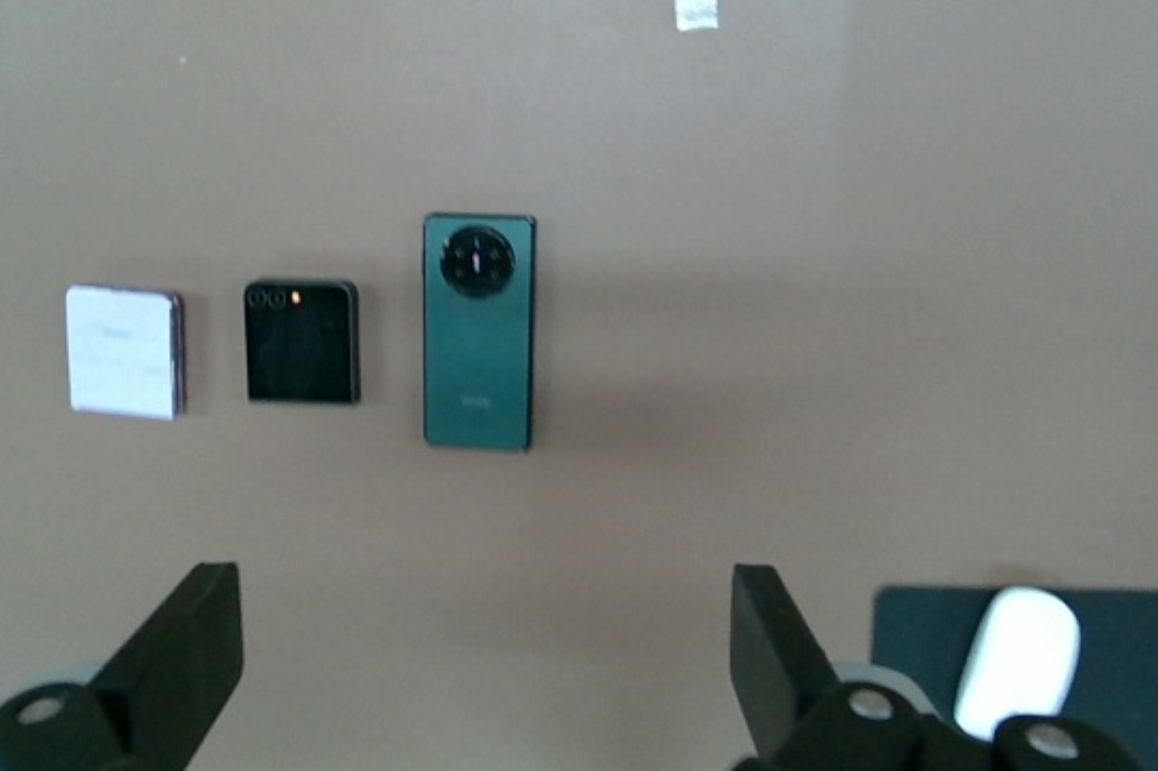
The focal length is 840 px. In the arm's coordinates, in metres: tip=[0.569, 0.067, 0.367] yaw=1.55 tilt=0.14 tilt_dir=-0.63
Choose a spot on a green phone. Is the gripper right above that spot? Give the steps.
Green phone: pixel (478, 254)
Going straight down, the gripper lands at: (570, 247)
Error right in the picture ~ -0.058 m
Error up in the picture ~ -0.001 m
Picture right, in the arm's axes = (cos(yaw), sin(yaw)) = (cos(1.55), sin(1.55)) = (0.021, 1.000)
Picture up, in the arm's axes = (-sin(yaw), cos(yaw)) = (-1.000, 0.021)
Move = error right * picture right + error up * picture up = -0.058 * (0.021, 1.000) + (-0.001) * (-1.000, 0.021) = (0.000, -0.058) m
Goal = tip + move = (0.569, 0.067) + (0.000, -0.058) = (0.569, 0.009) m
Distance to move = sqrt(0.000**2 + (-0.058)**2) = 0.058 m
Lined up (within 0.02 m)? 0.058 >= 0.02, so no
